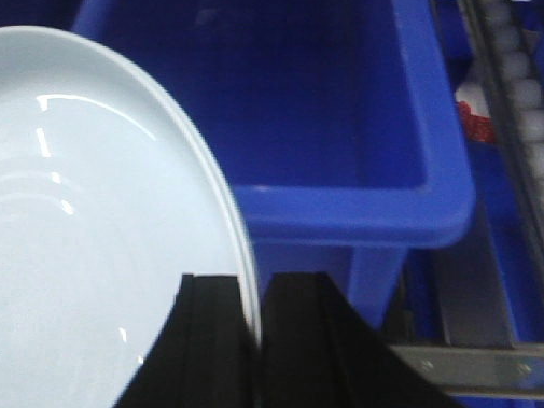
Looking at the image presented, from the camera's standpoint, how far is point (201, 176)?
140 mm

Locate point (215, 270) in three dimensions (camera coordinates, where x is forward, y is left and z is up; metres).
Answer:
(0.135, 0.014, -0.017)

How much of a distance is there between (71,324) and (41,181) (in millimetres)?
43

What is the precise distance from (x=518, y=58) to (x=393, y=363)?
504 mm

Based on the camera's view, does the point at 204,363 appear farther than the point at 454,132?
No

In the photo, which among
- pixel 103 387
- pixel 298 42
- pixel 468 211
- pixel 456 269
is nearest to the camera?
pixel 103 387

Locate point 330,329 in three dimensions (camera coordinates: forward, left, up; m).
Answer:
(0.095, -0.010, -0.022)

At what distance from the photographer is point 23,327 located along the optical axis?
16.0 centimetres

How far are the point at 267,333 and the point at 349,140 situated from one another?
1.172 feet

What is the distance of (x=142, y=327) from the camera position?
148 mm

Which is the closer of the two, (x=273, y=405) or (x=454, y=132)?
(x=273, y=405)

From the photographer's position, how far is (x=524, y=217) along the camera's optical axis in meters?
0.413

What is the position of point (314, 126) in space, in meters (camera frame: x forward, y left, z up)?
(0.461, -0.036, 0.067)

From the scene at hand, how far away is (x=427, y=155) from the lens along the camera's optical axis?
224 mm

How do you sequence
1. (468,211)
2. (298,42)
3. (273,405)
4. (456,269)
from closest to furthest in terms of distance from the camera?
(273,405) < (468,211) < (456,269) < (298,42)

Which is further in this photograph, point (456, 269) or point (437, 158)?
point (456, 269)

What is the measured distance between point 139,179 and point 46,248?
0.036 metres

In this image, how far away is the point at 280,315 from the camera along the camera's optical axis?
10.0 centimetres

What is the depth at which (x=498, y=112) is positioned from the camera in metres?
0.489

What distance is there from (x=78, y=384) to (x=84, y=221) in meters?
0.046

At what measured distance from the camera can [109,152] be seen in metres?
0.153

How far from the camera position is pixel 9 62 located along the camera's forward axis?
0.530ft

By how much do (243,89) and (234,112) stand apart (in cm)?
2.9
